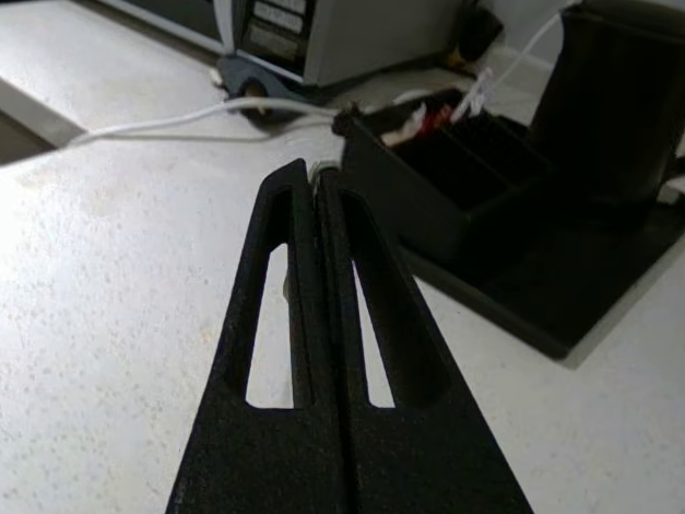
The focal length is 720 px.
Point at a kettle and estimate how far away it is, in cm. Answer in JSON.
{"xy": [640, 49], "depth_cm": 59.2}
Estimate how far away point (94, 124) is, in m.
0.699
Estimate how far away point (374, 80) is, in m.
0.897
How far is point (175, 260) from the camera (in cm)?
52.4
